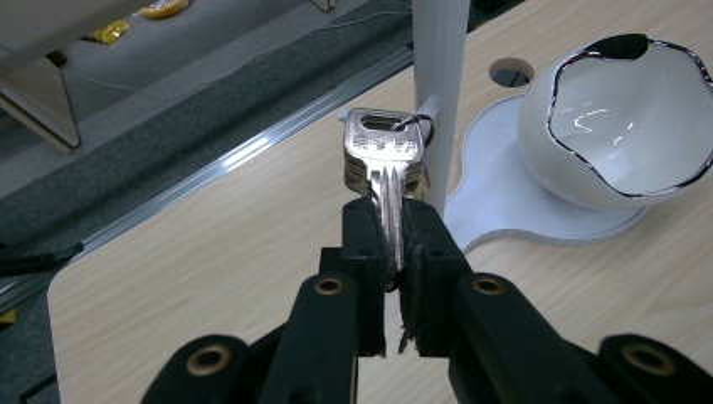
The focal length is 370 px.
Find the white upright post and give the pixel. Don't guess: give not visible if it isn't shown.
x=438, y=76

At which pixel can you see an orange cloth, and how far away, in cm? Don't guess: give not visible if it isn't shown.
not visible

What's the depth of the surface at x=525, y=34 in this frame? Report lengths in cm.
45.7

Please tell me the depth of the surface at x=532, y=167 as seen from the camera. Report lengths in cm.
30.0

